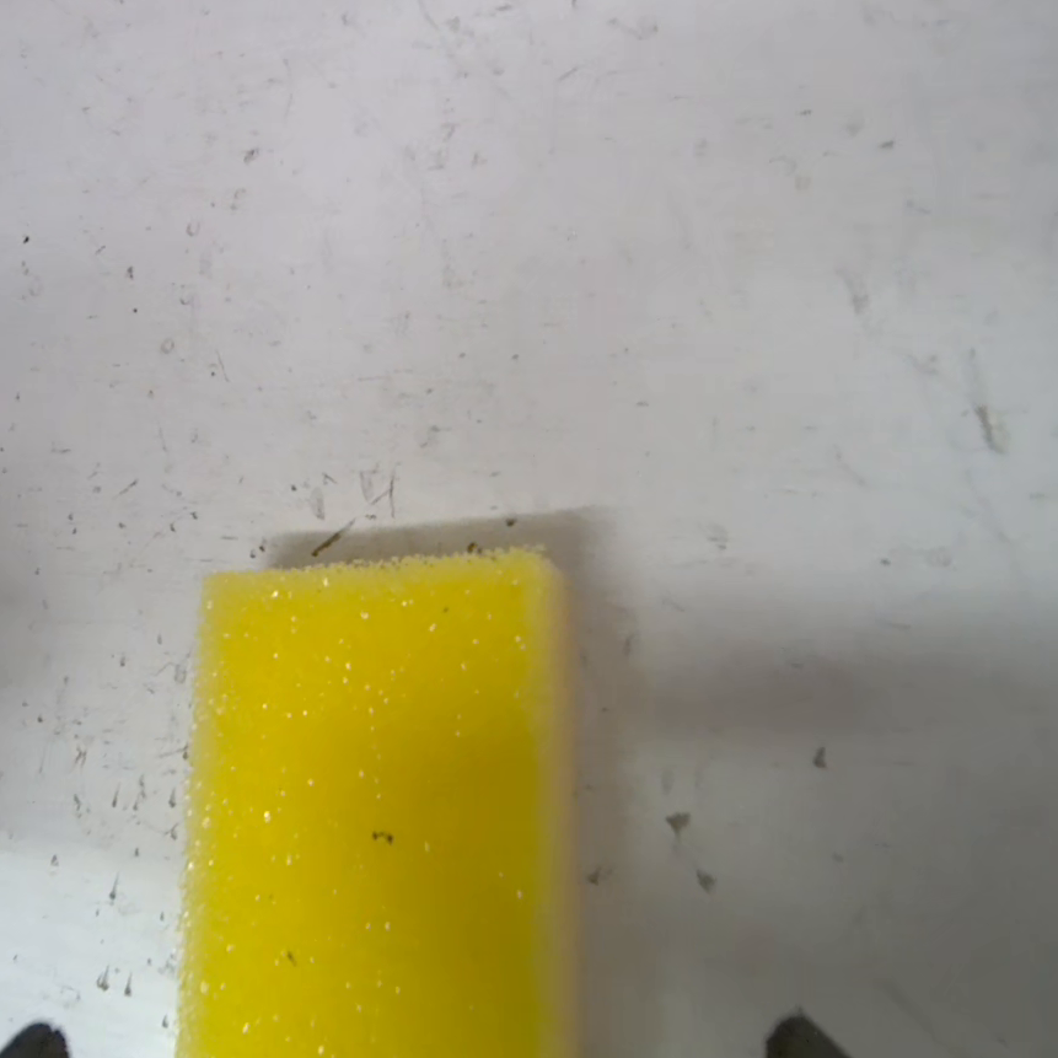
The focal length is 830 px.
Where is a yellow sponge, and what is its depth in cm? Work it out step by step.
Location: (375, 1052)
Endpoints: (184, 943), (573, 943)
Apparent size = 573 − 184 = 389 px
Real size ≈ 7.1 cm
Distance = focal length × real size ÷ apparent size = 830 × 7.1 ÷ 389 = 15.1 cm
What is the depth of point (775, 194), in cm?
15.7
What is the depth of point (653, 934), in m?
0.145
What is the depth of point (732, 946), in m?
0.140
